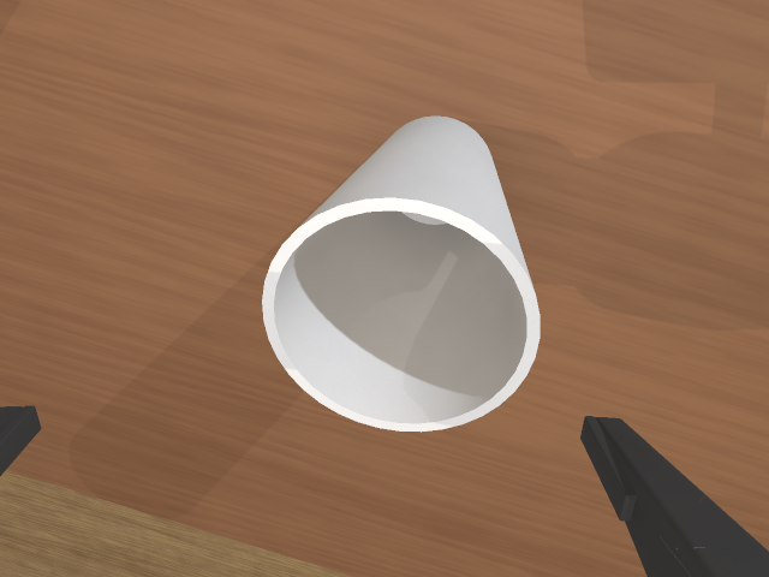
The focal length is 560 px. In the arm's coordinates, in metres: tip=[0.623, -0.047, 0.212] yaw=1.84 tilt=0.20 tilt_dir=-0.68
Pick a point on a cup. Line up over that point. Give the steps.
Cup: pixel (407, 287)
Where the gripper would land: (411, 159)
Offset right in the image ~ 0.006 m
Offset up in the image ~ -0.032 m
Image right, in the arm's axes = (cos(yaw), sin(yaw)) = (cos(1.84), sin(1.84)) = (-0.266, 0.964)
Image up, in the arm's axes = (-sin(yaw), cos(yaw)) = (-0.964, -0.266)
Move = offset right * image right + offset up * image up = 0.006 * (-0.266, 0.964) + (-0.032) * (-0.964, -0.266) = (0.029, 0.014) m
Goal = tip + move = (0.623, -0.047) + (0.029, 0.014) = (0.652, -0.033) m
Length of the move = sqrt(0.029**2 + 0.014**2) = 0.032 m
Lined up to begin with (within 0.02 m)? 0.032 >= 0.02, so no
